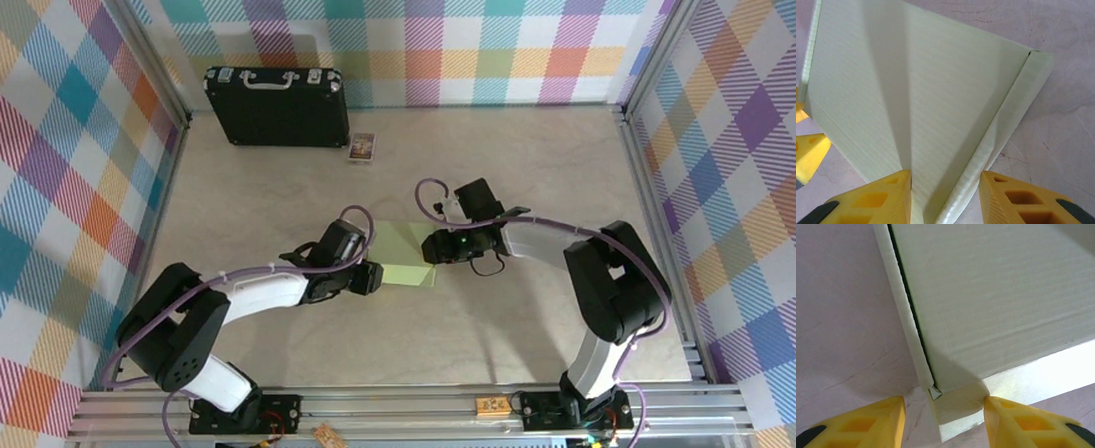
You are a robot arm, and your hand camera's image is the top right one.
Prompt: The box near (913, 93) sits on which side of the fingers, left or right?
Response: left

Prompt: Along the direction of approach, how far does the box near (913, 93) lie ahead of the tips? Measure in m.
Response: 0.012 meters

